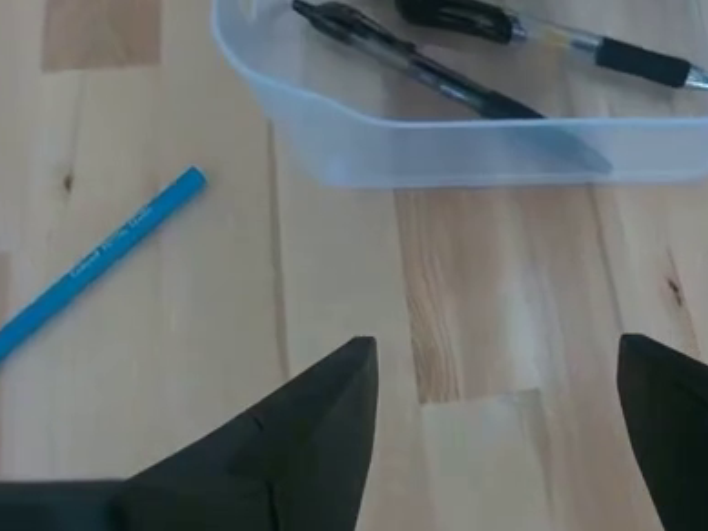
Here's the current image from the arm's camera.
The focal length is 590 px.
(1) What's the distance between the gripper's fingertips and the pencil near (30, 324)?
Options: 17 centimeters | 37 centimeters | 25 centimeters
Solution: 17 centimeters
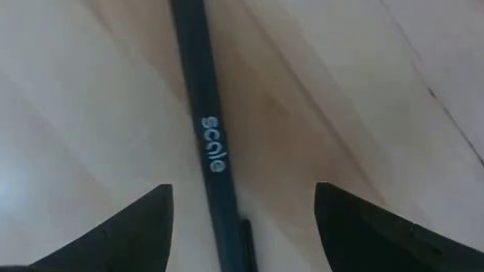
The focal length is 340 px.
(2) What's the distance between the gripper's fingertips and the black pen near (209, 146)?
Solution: 2 centimeters.
